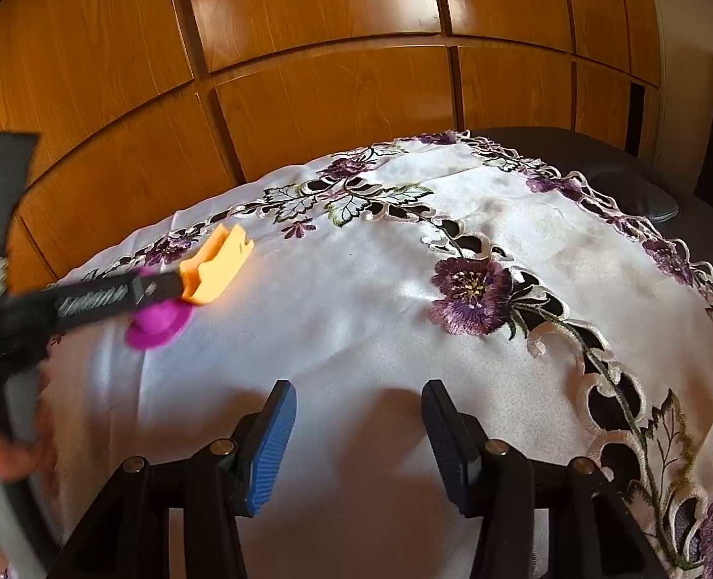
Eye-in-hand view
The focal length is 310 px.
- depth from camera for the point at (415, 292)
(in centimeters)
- 17.2 cm
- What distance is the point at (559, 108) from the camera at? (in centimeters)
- 51.5 cm
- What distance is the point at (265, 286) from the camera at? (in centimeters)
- 19.9 cm
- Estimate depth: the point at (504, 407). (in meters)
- 0.110 m
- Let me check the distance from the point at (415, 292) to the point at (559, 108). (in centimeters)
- 70.0 cm
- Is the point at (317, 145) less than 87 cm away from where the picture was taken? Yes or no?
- Yes
